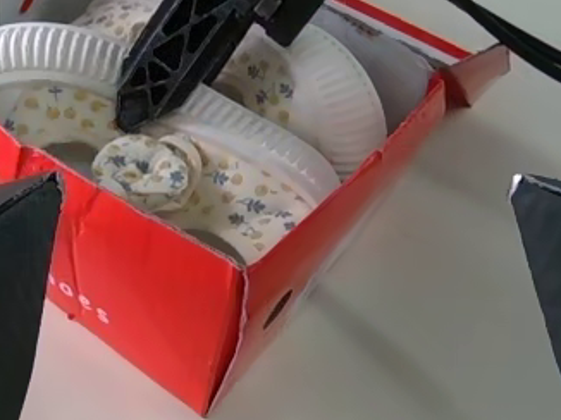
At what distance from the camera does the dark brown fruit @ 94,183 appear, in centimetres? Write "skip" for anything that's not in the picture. skip
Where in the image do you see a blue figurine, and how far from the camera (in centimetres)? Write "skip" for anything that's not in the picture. skip
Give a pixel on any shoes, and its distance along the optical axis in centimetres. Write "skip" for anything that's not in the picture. 203,117, 25.6 centimeters
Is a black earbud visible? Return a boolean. False
